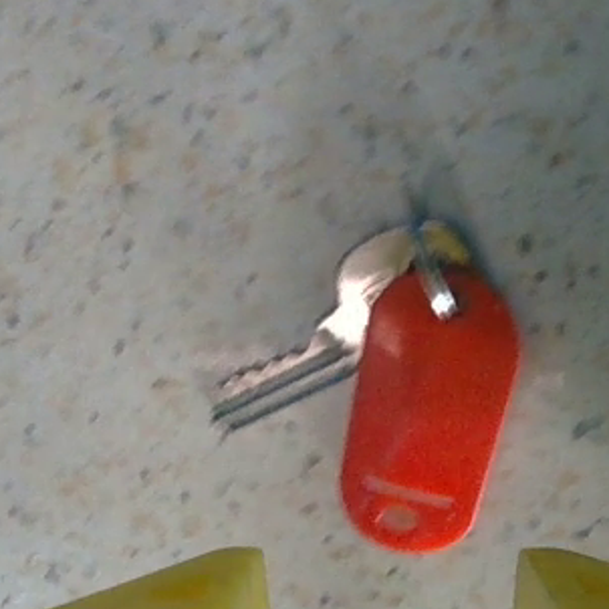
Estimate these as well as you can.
If a person described the silver key at pixel [261, 390] as being to the left of the red tag at pixel [436, 380] here, did they make an error?
no
Of the two upright gridlines in a rule-of-thirds overlay, which one, right or left, is more distant from the red tag at pixel [436, 380]?
left
